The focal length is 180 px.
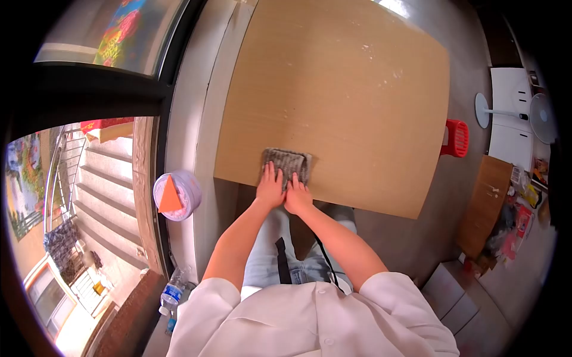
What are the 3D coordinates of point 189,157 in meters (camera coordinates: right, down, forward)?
(-0.258, -0.073, 0.455)

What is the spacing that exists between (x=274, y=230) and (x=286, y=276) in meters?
0.22

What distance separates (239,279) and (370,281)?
0.742 feet

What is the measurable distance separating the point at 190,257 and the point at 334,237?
1.632 ft

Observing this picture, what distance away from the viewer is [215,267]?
10.91 inches

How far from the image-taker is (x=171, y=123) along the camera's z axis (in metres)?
0.42

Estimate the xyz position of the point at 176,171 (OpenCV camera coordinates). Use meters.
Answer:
(-0.300, -0.038, 0.454)

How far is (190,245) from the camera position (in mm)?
540

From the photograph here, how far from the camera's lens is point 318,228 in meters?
0.41

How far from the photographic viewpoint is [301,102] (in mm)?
550

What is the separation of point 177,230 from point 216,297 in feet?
1.38

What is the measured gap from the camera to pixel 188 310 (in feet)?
0.59

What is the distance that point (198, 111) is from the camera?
1.363 ft

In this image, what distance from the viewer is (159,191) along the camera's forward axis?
415 millimetres

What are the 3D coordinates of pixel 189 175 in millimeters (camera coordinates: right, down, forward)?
(-250, -23, 445)

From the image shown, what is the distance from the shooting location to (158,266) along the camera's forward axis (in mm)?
598

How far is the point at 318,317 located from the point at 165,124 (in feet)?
1.85

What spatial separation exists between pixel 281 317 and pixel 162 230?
511 mm
